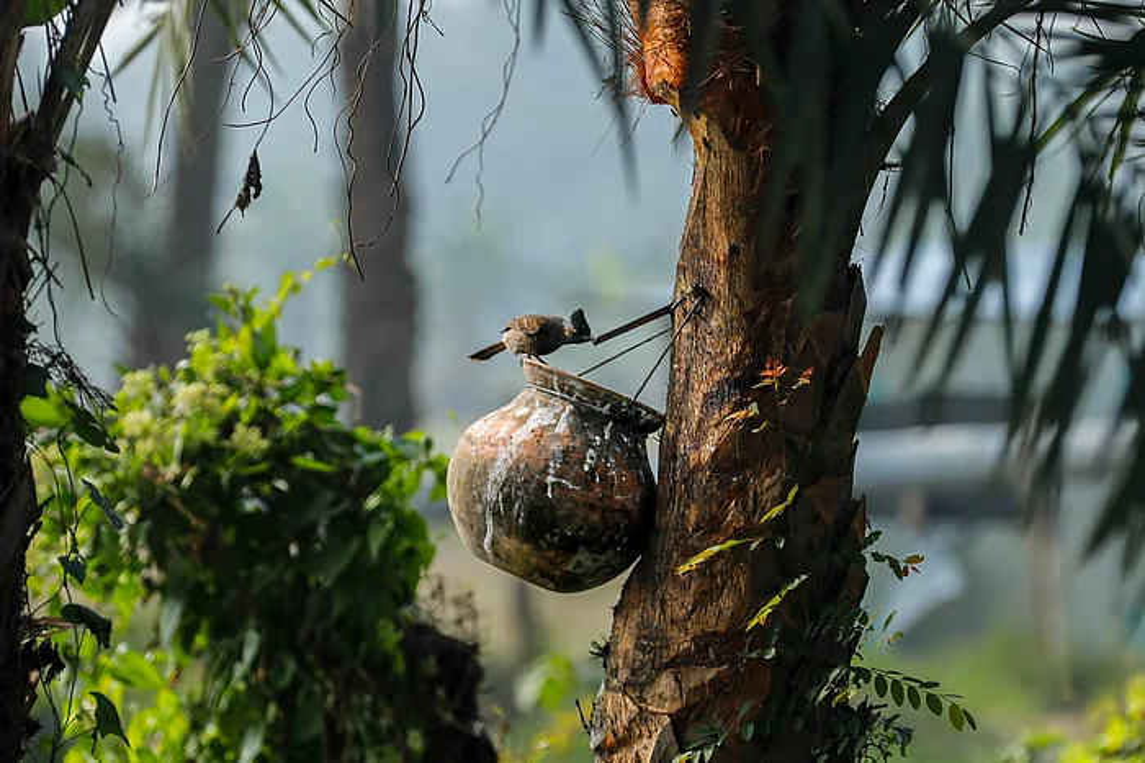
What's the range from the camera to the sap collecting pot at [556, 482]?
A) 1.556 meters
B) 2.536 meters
B) 2.536 meters
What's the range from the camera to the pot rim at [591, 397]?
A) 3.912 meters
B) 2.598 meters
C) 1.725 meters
B) 2.598 meters
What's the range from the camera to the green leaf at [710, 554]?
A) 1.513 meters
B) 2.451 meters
B) 2.451 meters
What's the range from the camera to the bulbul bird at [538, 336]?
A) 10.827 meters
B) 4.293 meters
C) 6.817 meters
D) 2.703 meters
D) 2.703 meters
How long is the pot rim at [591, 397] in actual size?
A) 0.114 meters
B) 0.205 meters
B) 0.205 meters
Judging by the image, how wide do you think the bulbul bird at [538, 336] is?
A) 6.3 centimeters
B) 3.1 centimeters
A) 6.3 centimeters
